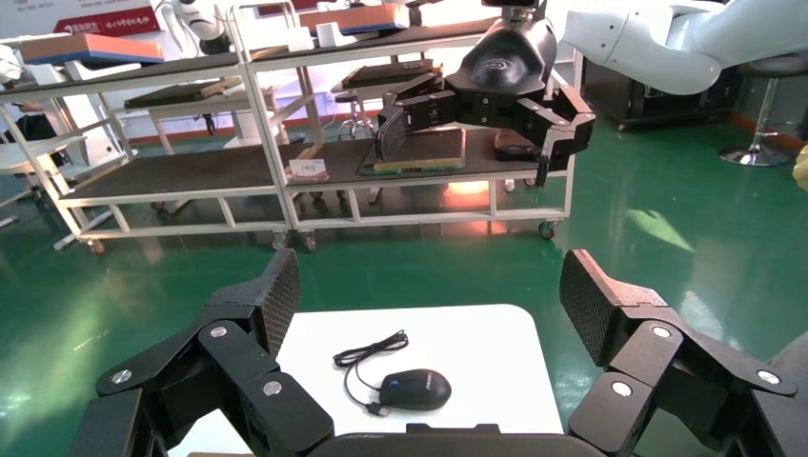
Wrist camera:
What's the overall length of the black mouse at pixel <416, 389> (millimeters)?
105 mm, roughly.
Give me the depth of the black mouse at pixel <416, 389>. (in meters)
0.598 m, roughly.
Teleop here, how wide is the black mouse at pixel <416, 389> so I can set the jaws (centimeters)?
Around 5.5 cm across.
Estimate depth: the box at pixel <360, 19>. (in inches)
71.2 in from the camera.
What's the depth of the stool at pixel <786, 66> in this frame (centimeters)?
241.4 cm, roughly.
